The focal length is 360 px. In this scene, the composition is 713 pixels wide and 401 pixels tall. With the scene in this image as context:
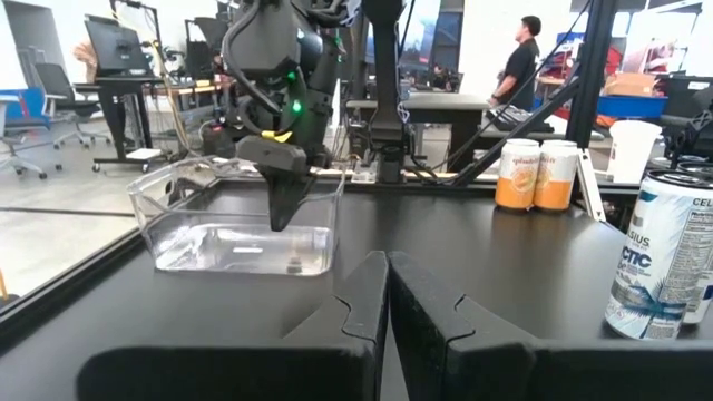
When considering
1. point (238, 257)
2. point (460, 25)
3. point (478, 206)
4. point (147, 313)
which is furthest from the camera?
point (460, 25)

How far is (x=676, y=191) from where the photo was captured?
29.2 cm

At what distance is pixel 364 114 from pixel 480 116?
0.386m

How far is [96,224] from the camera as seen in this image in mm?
2886

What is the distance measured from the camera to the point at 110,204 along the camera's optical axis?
3274mm

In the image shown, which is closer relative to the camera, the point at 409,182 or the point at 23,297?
the point at 23,297

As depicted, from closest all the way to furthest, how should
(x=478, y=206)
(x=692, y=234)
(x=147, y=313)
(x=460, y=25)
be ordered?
(x=692, y=234) → (x=147, y=313) → (x=478, y=206) → (x=460, y=25)

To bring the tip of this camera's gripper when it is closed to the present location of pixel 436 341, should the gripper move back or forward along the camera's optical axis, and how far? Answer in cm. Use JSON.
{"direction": "back", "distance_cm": 4.2}

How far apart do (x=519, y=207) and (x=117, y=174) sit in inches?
186.47

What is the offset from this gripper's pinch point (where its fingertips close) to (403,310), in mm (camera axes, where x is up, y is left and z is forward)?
(-7, -1, -21)

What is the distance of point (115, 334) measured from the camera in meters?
0.344

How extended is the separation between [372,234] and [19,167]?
5.438m

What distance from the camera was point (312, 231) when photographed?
17.32 inches

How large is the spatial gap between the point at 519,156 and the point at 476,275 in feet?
1.003

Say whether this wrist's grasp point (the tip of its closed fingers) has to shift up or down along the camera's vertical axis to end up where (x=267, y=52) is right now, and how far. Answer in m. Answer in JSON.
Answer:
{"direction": "up", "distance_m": 0.143}

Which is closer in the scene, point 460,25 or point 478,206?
point 478,206

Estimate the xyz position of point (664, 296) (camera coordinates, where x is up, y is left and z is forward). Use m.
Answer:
(-0.082, -0.270, 0.316)

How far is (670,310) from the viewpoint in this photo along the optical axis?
31.8 centimetres

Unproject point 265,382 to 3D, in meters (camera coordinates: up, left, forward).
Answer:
(-0.018, 0.009, 0.036)

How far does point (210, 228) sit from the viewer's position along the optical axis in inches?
17.20

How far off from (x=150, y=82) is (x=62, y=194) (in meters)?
1.441

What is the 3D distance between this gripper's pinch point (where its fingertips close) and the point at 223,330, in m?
0.297

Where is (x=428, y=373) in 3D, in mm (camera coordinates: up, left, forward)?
(-35, -14, 73)

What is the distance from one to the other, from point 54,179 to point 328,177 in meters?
4.664

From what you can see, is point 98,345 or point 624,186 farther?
point 624,186

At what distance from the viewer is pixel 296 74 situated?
0.347 m

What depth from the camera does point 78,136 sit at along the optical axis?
15.721 ft
